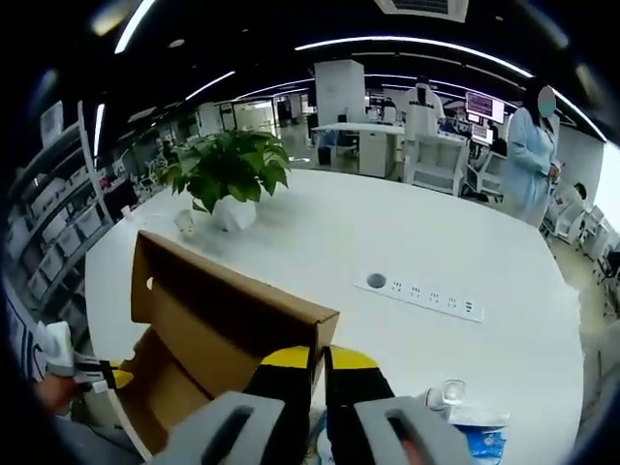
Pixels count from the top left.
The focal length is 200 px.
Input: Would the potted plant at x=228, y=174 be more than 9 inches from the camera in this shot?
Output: Yes
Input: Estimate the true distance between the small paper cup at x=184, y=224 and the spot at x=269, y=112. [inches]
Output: 242.2 inches
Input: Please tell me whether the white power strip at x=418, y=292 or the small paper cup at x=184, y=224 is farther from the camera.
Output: The small paper cup
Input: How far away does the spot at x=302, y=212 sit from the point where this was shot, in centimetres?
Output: 65.7 centimetres
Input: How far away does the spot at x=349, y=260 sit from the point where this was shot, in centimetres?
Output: 46.8 centimetres
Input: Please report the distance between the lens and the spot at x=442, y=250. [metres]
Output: 0.469 metres
